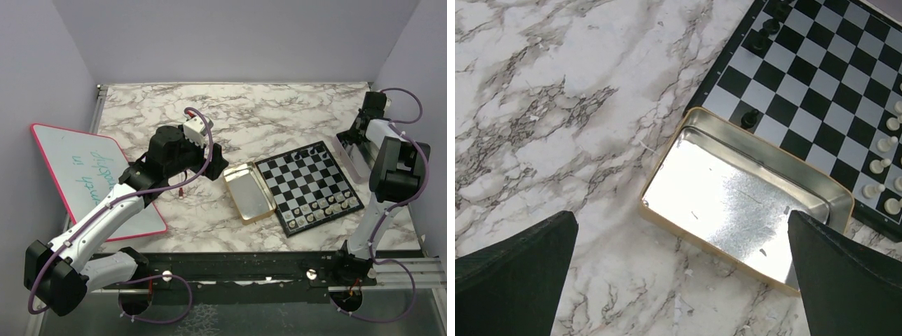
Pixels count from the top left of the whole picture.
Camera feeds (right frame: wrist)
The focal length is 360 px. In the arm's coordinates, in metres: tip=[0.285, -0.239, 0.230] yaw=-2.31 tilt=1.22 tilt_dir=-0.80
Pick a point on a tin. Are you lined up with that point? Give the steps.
Tin: pixel (733, 203)
Where the gripper would land if lowered vertically: (649, 265)
Error right in the image ≈ 0.085 m
Error up in the image ≈ 0.065 m
Image right, in the arm's axes = (cos(yaw), sin(yaw)) = (cos(-2.31), sin(-2.31)) = (-0.674, -0.739)
Image up, in the arm's axes = (-sin(yaw), cos(yaw)) = (0.739, -0.674)
Move = error right * image right + error up * image up = 0.085 * (-0.674, -0.739) + 0.065 * (0.739, -0.674) = (-0.009, -0.107) m
New position = tip + move = (0.285, -0.239) + (-0.009, -0.107) = (0.276, -0.346) m
Distance to move = sqrt((-0.009)^2 + (-0.107)^2) = 0.107 m
Lined up (within 0.02 m)? 0.107 >= 0.02, so no
